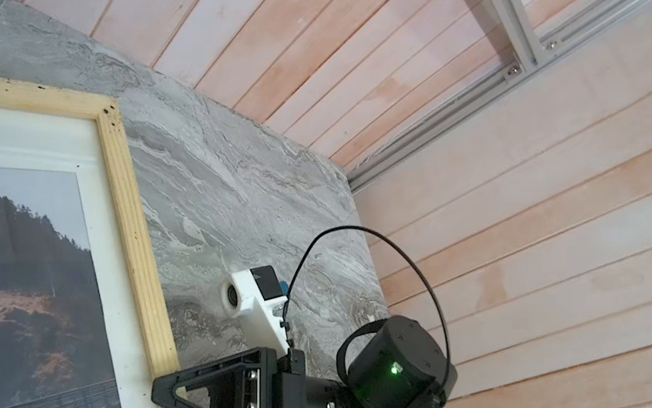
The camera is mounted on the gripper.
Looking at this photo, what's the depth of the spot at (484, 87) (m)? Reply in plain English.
The camera is separated from the spot at (484, 87) by 0.782 meters.
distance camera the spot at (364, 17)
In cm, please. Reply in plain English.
The estimated depth of the spot at (364, 17) from the camera is 60.2 centimeters.
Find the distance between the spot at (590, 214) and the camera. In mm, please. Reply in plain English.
Looking through the camera, the spot at (590, 214) is about 681 millimeters away.
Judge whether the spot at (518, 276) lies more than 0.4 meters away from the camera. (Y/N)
Y
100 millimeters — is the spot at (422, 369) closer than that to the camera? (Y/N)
N
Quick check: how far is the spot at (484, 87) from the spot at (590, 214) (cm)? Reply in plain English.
Straight-line distance, the spot at (484, 87) to the spot at (590, 214): 26.6 centimeters.
